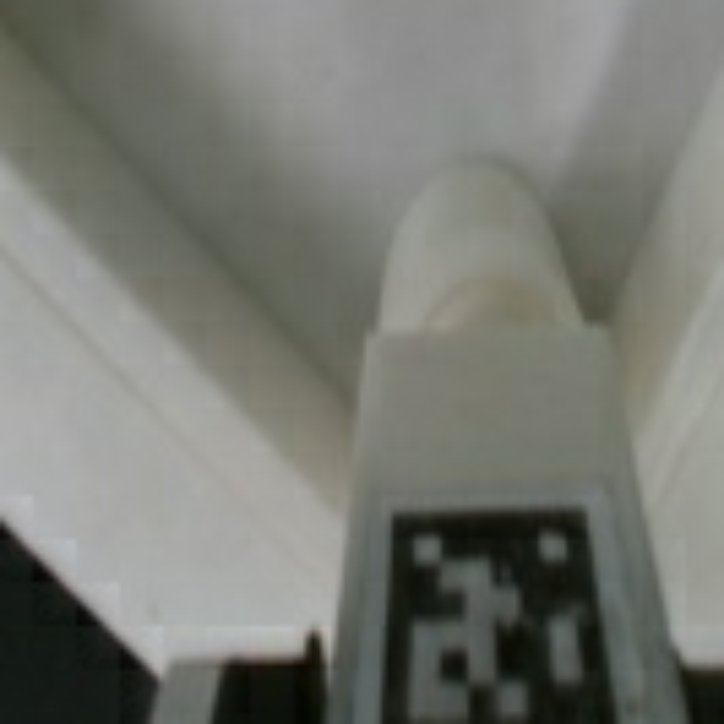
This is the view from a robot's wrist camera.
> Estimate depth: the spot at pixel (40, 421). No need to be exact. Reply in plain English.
Along the camera's viewing axis, the spot at pixel (40, 421) is 13cm out.
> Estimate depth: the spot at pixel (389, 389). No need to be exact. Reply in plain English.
Along the camera's viewing axis, the spot at pixel (389, 389) is 9cm out.
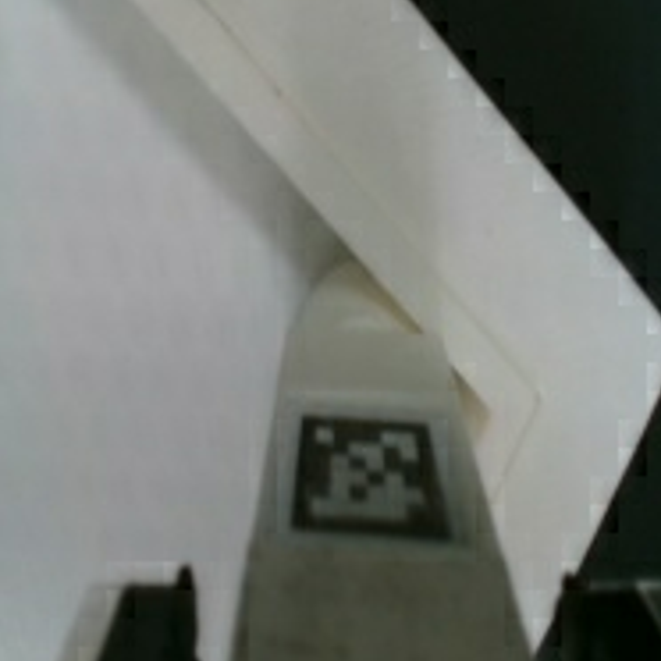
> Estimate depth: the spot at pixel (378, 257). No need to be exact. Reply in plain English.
Along the camera's viewing axis, the spot at pixel (378, 257) is 11cm out.
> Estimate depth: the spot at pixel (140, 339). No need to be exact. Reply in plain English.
Along the camera's viewing axis, the spot at pixel (140, 339) is 14cm out.
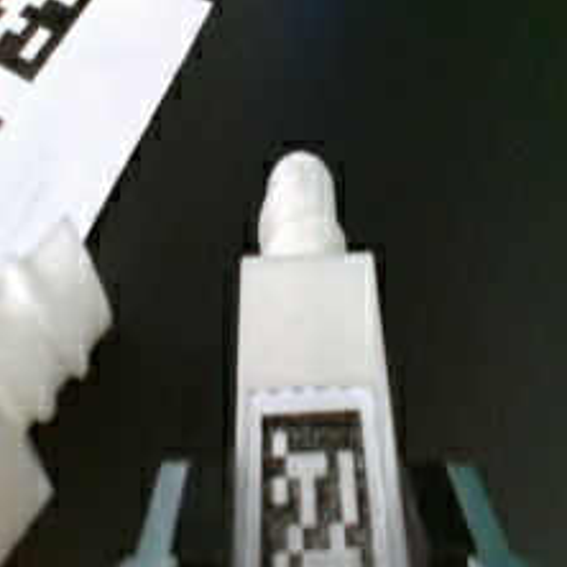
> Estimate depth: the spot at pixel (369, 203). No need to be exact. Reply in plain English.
Along the camera's viewing axis, the spot at pixel (369, 203) is 14cm out.
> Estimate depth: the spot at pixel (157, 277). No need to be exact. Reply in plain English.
Along the camera's viewing axis, the spot at pixel (157, 277) is 13cm out.
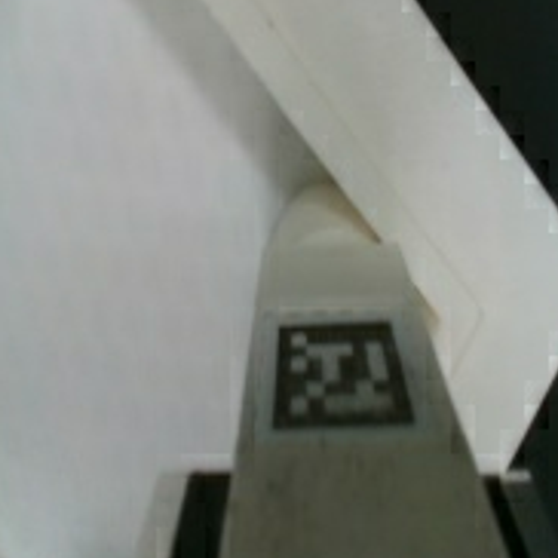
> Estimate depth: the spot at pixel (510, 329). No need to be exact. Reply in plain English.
Along the camera's viewing axis, the spot at pixel (510, 329) is 11cm out.
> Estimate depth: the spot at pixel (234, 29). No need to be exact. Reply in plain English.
Along the camera's viewing axis, the spot at pixel (234, 29) is 10cm out.
